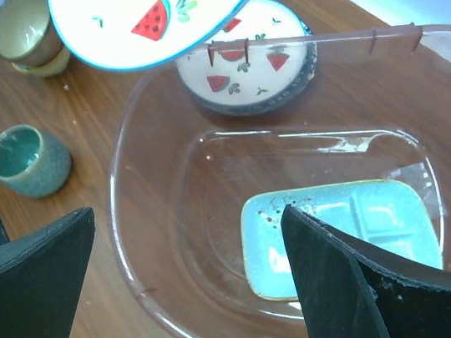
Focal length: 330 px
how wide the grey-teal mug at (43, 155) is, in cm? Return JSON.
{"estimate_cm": 11.9}

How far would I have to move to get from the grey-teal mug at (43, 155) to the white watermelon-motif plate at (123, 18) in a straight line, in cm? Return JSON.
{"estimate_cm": 30.5}

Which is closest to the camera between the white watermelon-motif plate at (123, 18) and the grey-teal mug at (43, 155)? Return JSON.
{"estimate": "white watermelon-motif plate"}

